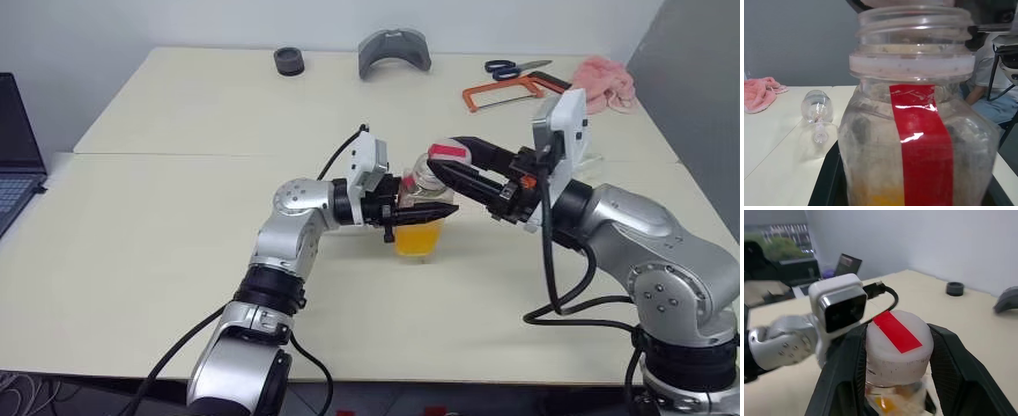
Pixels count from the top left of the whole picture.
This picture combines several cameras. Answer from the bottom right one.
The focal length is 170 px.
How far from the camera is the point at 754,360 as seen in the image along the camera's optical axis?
196 millimetres

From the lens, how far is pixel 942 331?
0.084 meters

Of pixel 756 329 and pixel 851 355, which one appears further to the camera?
pixel 756 329

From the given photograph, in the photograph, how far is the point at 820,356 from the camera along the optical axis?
19.0cm

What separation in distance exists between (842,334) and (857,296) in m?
0.049

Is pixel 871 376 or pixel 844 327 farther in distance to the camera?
pixel 844 327

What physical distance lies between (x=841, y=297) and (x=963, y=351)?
10.8cm

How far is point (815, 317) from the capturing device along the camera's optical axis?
0.564 feet

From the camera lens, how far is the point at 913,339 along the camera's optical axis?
0.273 feet

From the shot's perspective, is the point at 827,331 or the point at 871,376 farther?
the point at 827,331

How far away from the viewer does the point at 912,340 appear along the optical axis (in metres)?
0.083

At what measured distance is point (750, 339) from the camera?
196 millimetres

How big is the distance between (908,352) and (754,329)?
0.684 feet

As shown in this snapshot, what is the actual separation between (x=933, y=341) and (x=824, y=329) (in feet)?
0.365

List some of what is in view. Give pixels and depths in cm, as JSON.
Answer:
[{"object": "white cap", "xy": [898, 339], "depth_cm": 8.4}]

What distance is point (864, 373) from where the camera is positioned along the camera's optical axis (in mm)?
75

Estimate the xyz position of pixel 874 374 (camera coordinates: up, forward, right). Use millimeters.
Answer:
(-33, 91, -1)

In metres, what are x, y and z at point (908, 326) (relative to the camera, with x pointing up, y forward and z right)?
(-0.007, 0.092, 0.017)
